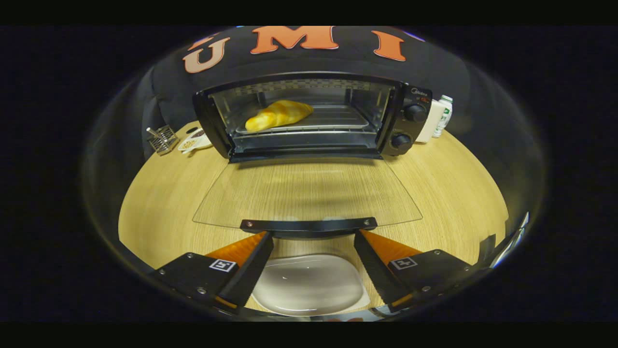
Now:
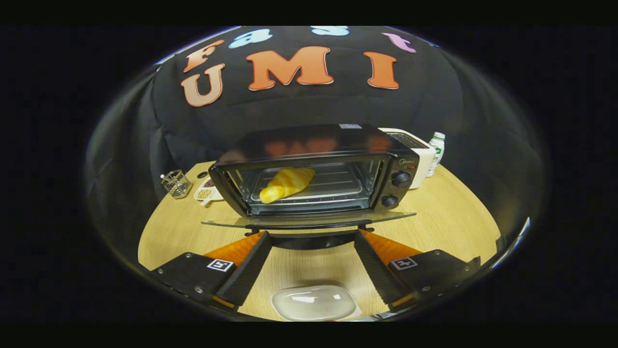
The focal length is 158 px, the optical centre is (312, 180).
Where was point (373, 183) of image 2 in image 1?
[382, 117]
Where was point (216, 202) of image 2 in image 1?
[199, 150]
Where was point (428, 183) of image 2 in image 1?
[436, 142]
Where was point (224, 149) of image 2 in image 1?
hidden
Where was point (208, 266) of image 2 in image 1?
on the gripper
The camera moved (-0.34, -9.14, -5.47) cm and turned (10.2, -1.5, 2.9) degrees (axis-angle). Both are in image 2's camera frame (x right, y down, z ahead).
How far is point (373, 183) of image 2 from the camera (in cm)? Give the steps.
Same point in image 1: (382, 117)
Lens distortion: too large to triangulate
Depth ≈ 31.5 cm
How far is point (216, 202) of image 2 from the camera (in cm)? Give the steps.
Same point in image 1: (199, 150)
Lens distortion: too large to triangulate
Depth ≈ 44.6 cm
